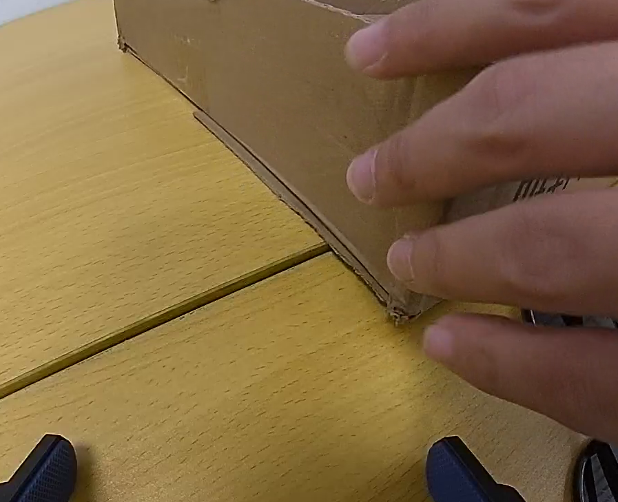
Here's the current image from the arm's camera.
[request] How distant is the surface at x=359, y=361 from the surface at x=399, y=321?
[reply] 2.1 centimetres
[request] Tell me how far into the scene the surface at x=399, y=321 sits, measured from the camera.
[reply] 14.5 centimetres
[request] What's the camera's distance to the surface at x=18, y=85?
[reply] 29.2 centimetres
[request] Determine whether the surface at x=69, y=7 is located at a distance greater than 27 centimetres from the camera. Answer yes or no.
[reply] Yes
